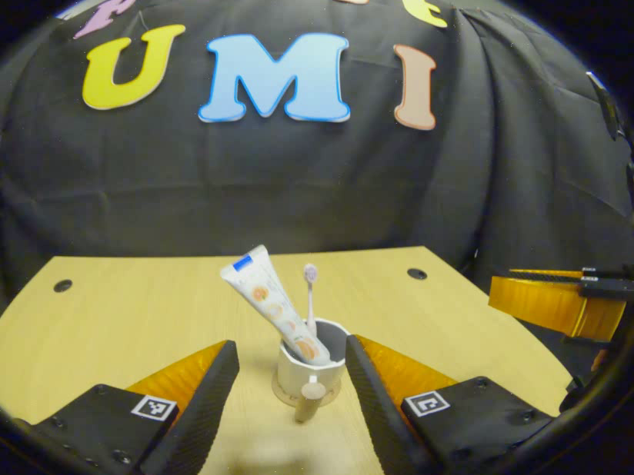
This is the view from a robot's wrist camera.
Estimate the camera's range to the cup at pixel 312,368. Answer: roughly 19.6 centimeters
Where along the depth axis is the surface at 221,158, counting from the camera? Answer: roughly 47.4 centimeters
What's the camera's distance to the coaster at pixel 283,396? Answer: roughly 22.5 centimeters
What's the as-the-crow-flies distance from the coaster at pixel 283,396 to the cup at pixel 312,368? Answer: roughly 8.3 centimeters
